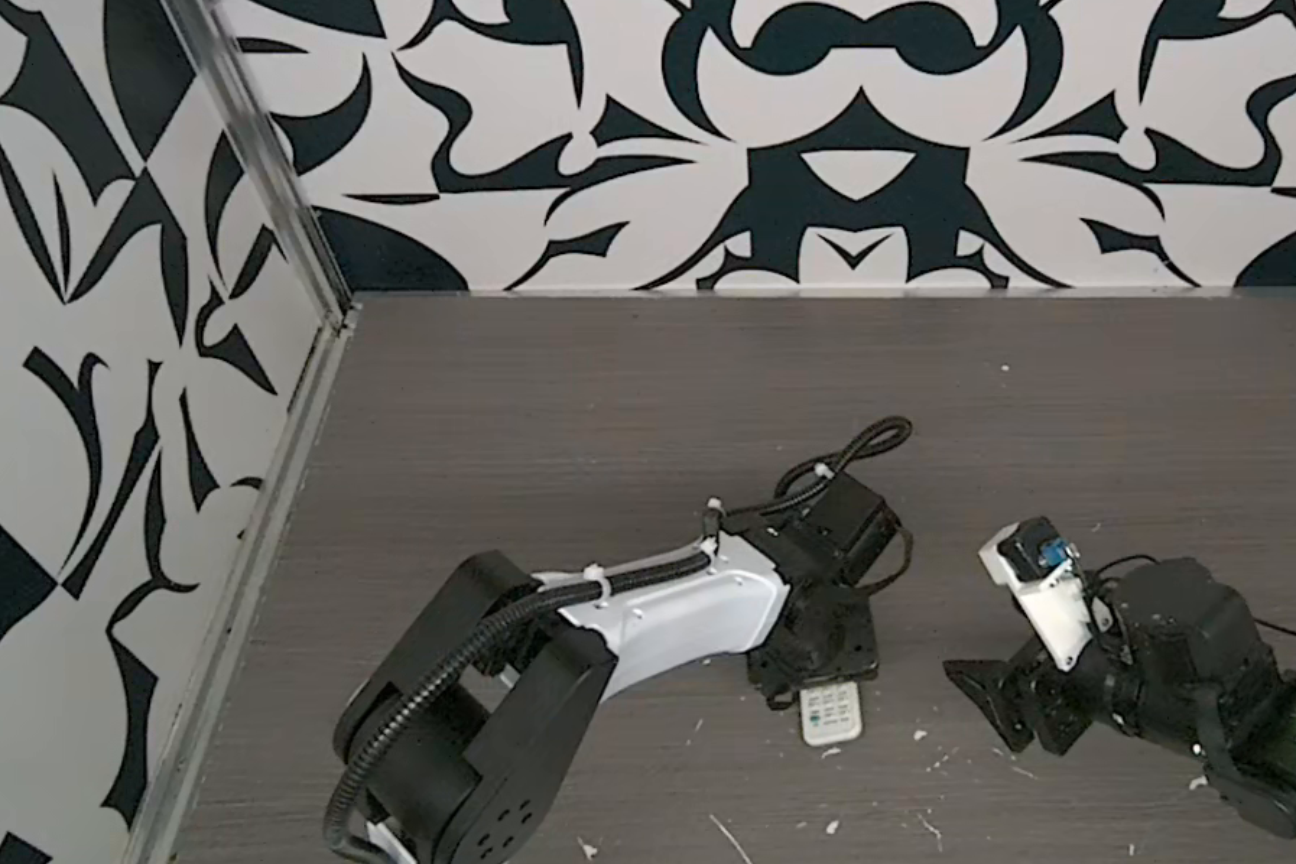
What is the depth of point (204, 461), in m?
1.026
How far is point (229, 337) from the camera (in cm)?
106.2
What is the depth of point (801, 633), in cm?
71.5
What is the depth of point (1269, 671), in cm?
61.0
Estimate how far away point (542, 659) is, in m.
0.497
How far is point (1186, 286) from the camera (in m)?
1.274
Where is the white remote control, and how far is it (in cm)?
(831, 718), 89.7 cm
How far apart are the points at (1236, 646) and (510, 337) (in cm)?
90.2
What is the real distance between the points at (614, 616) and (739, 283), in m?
0.758
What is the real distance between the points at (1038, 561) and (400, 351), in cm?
82.0
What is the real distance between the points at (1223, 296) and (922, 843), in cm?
73.6
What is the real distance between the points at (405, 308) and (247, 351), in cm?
17.9
